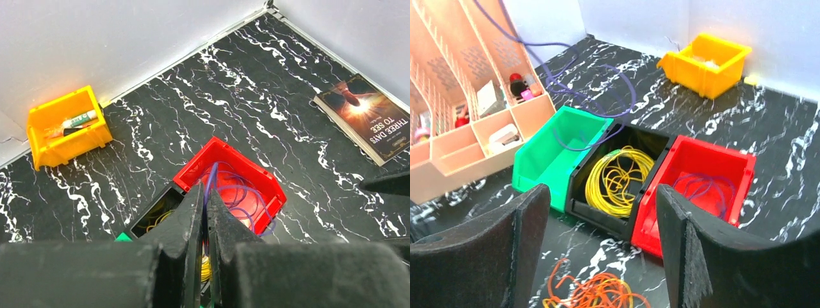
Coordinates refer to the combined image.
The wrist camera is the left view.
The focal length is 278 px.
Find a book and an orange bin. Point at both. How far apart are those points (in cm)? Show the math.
Book: pixel (371, 119), depth ≈ 61.6 cm
Orange bin: pixel (68, 125), depth ≈ 64.2 cm
Gap across the image ≈ 69.0 cm
Depth gap = 64.2 − 61.6 = 2.6 cm
Distance = √(gap across the image² + depth gap²) = √(69.0² + 2.6²) = 69.0 cm
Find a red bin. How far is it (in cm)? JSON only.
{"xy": [275, 186], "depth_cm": 50.3}
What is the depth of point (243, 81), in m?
0.701
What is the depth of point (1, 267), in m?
0.032
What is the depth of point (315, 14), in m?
0.752
